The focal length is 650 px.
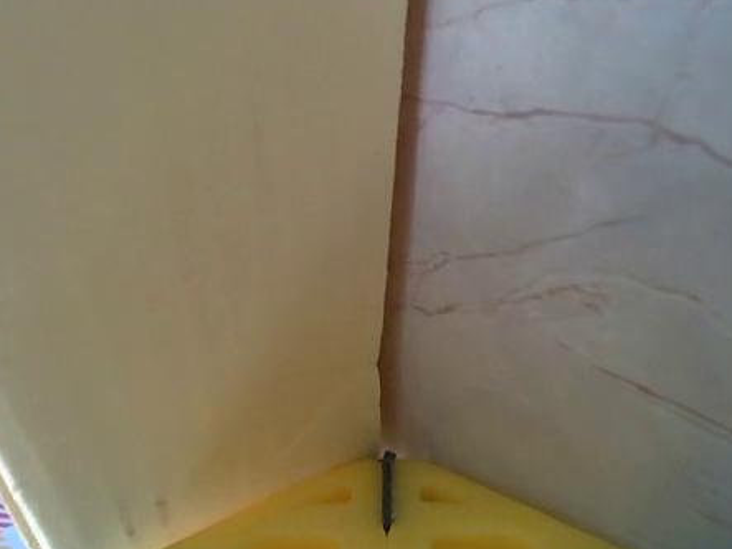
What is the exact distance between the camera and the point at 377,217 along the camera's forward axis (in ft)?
0.229

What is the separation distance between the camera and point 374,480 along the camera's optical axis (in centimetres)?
8.2

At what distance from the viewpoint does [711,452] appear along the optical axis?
5.5 centimetres

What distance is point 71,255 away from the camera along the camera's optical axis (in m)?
0.056

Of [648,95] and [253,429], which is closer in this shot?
[648,95]

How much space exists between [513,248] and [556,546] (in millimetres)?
31

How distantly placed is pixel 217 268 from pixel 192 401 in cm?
1.6

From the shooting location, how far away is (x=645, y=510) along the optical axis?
0.064 meters

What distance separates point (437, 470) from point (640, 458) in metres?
0.030

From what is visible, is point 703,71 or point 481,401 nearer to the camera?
point 703,71

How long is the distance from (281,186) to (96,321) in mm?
21

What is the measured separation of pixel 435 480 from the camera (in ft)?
0.270

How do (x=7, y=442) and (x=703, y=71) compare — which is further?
(x=7, y=442)

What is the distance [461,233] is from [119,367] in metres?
0.036

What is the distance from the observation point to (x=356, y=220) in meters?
0.068

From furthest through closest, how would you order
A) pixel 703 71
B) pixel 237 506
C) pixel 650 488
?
1. pixel 237 506
2. pixel 650 488
3. pixel 703 71

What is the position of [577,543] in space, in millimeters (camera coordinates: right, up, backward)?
(22, -27, -67)

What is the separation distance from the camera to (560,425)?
0.222 ft

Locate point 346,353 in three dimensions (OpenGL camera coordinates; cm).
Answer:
(-0.2, -0.9, -7.9)

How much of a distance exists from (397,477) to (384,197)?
0.122 feet

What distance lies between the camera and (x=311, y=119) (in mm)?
59

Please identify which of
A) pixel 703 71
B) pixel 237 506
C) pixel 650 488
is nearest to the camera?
pixel 703 71

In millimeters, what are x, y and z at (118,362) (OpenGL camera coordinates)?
(-24, -9, -63)
